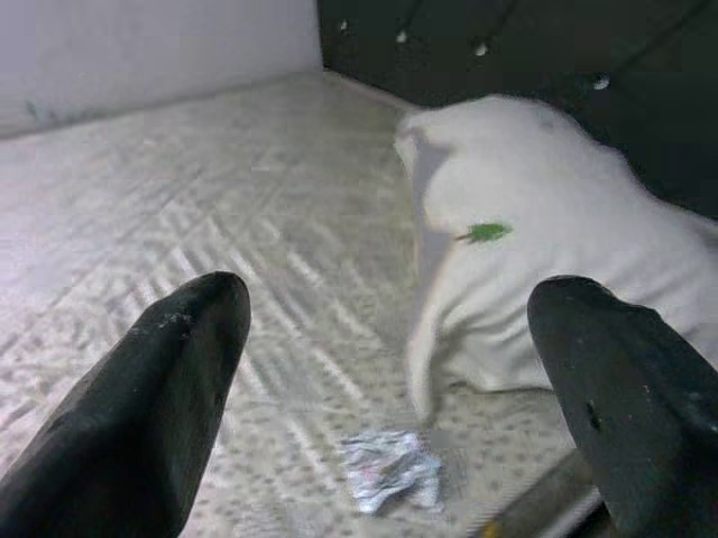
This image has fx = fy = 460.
* **more distant of pixel (125, 378) / pixel (679, 315):** pixel (679, 315)
* **closest between pixel (457, 365) and pixel (578, 313):** pixel (578, 313)
* **pixel (227, 345) distance from lens:** 9.1 cm
* **further back: pixel (53, 333) or pixel (590, 86):** pixel (590, 86)
* **est. distance pixel (227, 345) to pixel (125, 378):** 3.0 cm
* **3D dist pixel (578, 313) to pixel (457, 365):** 42.0 cm
